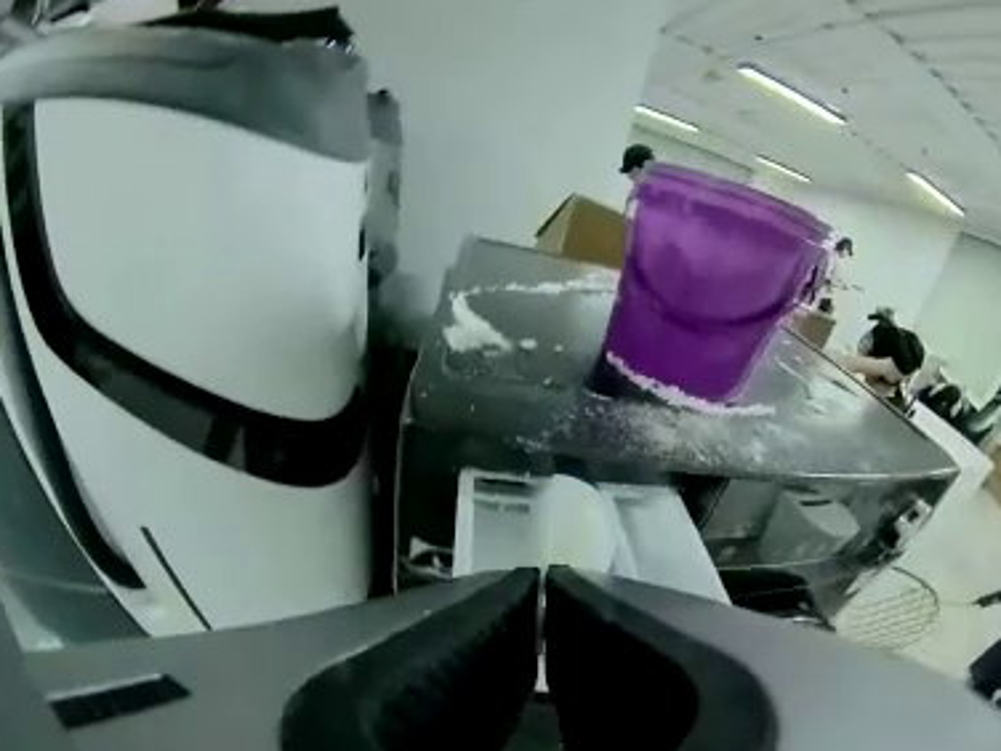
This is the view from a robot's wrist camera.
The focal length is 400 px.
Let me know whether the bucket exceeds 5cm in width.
Yes.
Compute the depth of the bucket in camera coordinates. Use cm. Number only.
26.0
